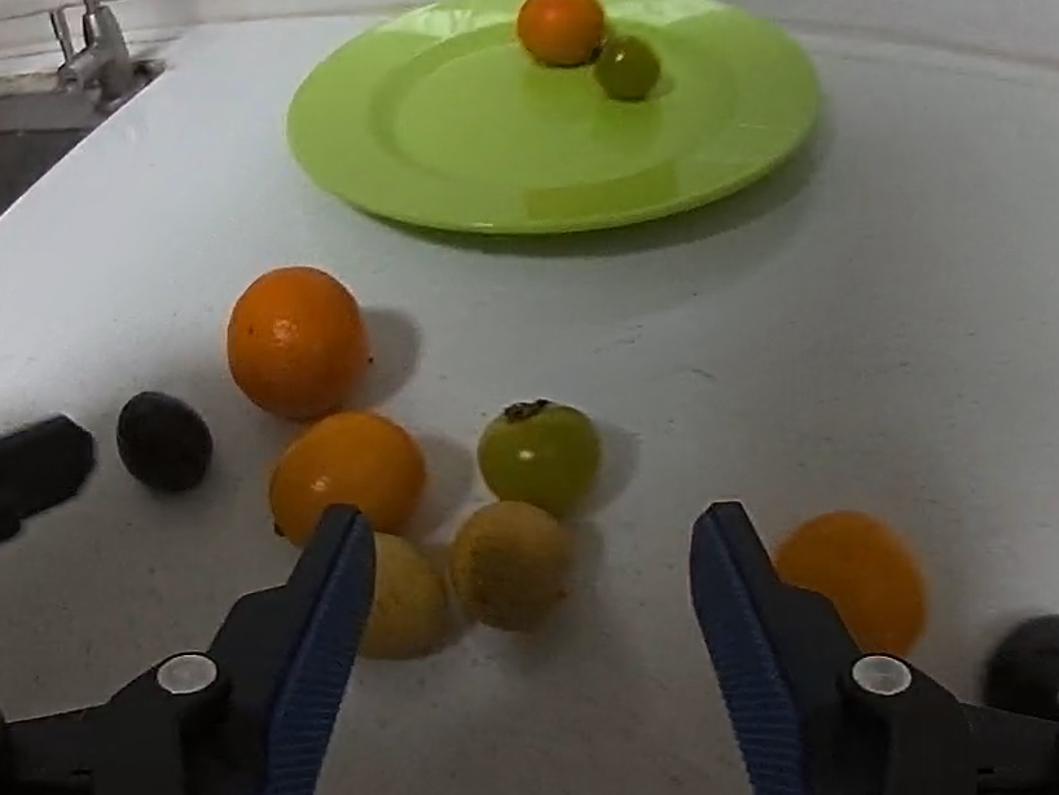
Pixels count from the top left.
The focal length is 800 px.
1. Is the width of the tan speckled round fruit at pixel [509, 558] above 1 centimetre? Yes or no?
yes
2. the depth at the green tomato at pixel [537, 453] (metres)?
0.174 metres
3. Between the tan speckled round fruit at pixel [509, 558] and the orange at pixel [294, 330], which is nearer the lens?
the tan speckled round fruit
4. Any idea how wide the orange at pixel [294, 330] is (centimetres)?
3.9 centimetres
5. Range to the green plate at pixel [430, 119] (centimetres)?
33.0 centimetres
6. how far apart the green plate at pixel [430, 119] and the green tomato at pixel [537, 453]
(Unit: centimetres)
19.7 centimetres
